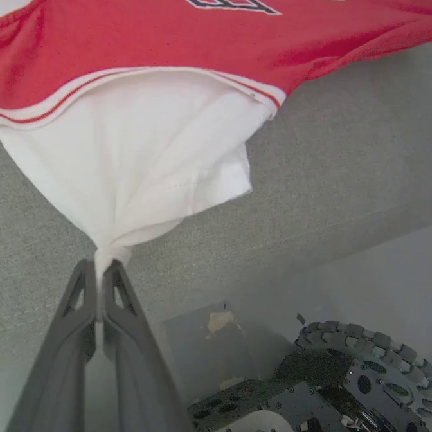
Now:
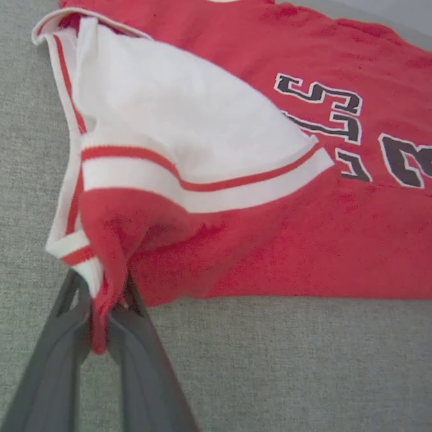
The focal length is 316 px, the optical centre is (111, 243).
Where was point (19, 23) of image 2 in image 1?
out of view
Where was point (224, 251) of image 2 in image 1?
[97, 42]
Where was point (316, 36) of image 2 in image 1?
out of view
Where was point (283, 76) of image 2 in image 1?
out of view
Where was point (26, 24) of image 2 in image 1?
out of view
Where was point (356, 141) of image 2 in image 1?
out of view
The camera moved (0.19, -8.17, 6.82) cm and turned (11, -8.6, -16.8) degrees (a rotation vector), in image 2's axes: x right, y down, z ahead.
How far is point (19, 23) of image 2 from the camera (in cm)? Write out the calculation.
In image 1: out of view, so can't triangulate
Depth ≈ 19.3 cm
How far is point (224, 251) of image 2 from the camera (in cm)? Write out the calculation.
In image 1: (97, 42)
Lens distortion: small
With the camera's turn undone = (97, 42) rotated by (-11, 8.6, 16.8) degrees = (189, 126)
Shift in y = 126 − 251 = -125 px
Pixels from centre = 126 − 243 = -117 px
Depth = (focal length × move down − pixels from centre × move ahead) ÷ shift = (316 × (-8.17) − (-117) × 6.82) ÷ (-125) = (-2581.72 − (-797.94)) ÷ (-125) = -1783.78 ÷ (-125) = 14.3 cm
